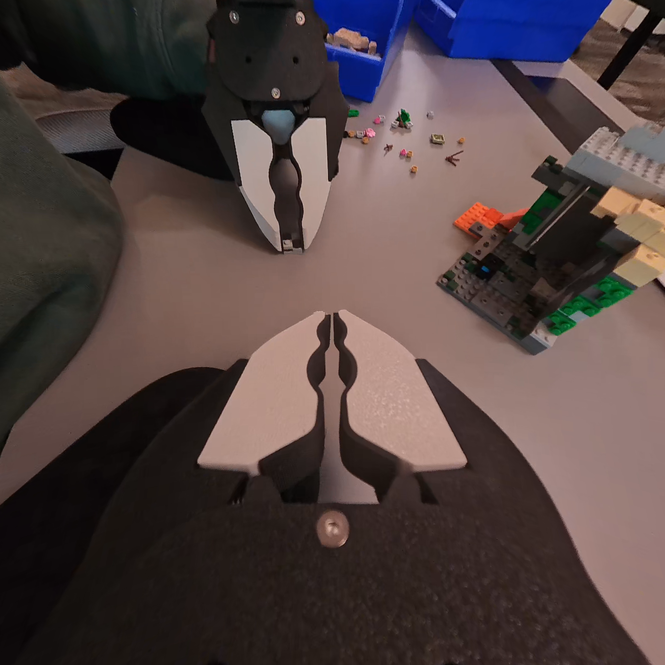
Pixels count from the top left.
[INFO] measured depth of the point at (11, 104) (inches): 6.8
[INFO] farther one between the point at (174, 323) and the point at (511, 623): point at (174, 323)
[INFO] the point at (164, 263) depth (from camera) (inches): 9.0
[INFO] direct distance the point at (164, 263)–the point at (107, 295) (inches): 1.8
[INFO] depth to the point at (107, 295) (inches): 8.2
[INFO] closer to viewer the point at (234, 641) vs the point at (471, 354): point at (234, 641)
